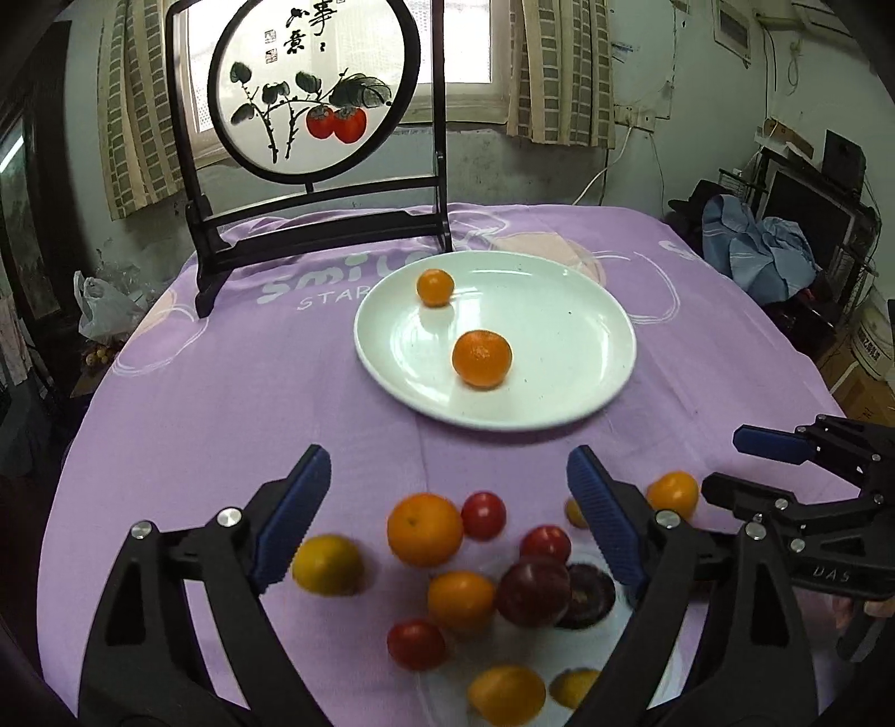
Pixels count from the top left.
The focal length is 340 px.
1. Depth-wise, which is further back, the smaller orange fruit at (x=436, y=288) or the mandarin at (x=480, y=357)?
the smaller orange fruit
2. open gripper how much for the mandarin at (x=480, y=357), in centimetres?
about 4.6 cm
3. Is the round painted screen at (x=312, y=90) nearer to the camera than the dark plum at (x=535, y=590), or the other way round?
the dark plum
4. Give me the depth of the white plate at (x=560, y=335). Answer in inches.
about 12.6 in
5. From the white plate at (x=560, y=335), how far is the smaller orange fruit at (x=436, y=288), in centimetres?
about 13.1 cm
